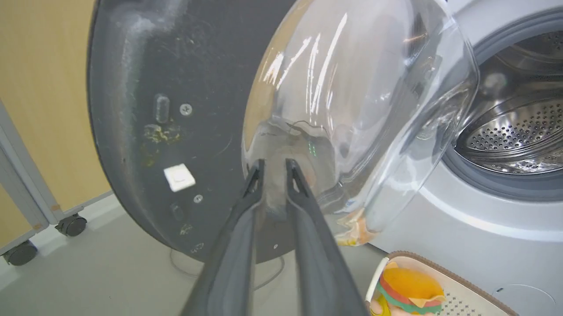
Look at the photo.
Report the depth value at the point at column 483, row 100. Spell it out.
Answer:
Sixty-five centimetres
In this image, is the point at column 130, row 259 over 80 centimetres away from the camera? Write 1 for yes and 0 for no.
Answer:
0
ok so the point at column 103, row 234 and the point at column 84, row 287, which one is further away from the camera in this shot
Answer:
The point at column 103, row 234
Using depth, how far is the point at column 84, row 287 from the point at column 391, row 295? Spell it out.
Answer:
Seventy-two centimetres
